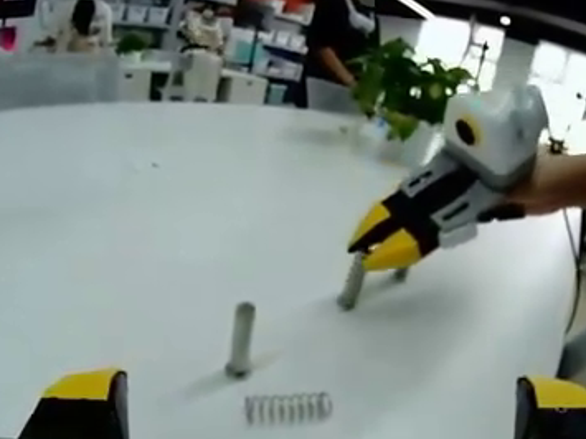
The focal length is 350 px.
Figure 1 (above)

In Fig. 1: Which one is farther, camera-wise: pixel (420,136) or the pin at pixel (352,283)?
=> pixel (420,136)
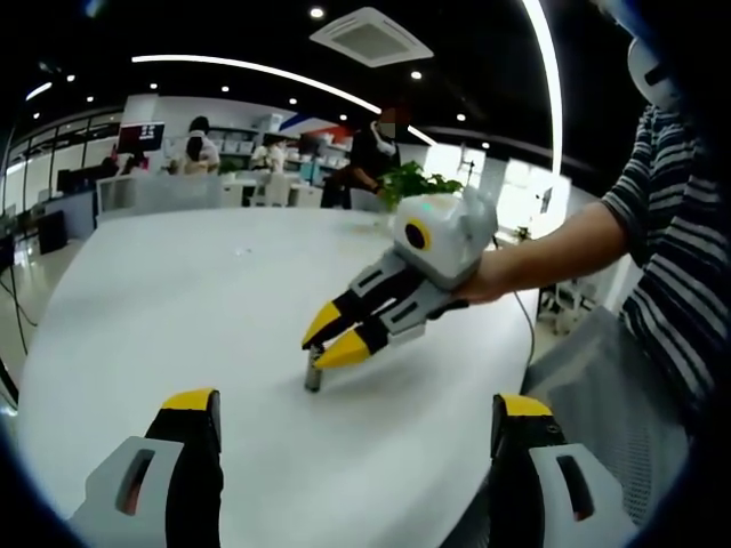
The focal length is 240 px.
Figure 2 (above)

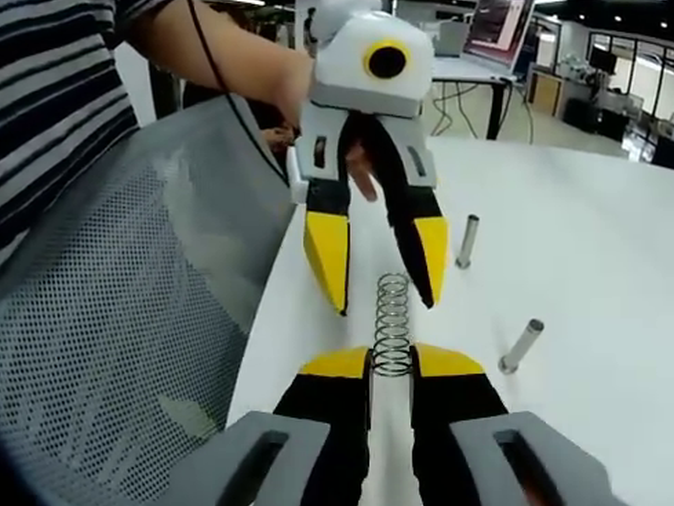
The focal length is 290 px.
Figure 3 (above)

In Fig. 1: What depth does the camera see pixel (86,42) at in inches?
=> 74.9
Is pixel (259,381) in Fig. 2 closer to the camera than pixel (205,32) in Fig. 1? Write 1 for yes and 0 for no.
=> 1
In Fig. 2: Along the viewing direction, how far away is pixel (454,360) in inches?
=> 12.5
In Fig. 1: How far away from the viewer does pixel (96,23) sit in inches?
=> 74.9
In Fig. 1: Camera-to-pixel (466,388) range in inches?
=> 8.9
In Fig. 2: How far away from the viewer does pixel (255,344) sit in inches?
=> 10.5
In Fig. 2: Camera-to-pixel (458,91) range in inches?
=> 113.9
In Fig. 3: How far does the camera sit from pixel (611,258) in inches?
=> 9.9
